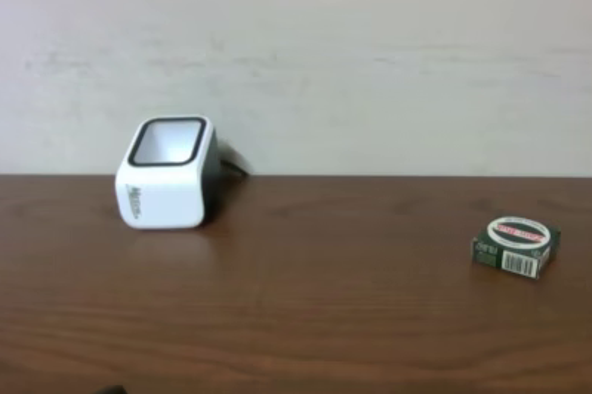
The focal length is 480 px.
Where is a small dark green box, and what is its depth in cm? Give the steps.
Pixel: (514, 246)
Opposite edges: (479, 234), (553, 254)
Span in pixels = √((553 − 479)² + (254 − 234)²) = 77 px
Real span ≈ 6.7 cm
Distance = focal length × real span / span in pixels = 480 × 6.7 / 77 = 41.8 cm
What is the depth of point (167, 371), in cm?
33.8
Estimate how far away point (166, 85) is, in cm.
57.7
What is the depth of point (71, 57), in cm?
56.6
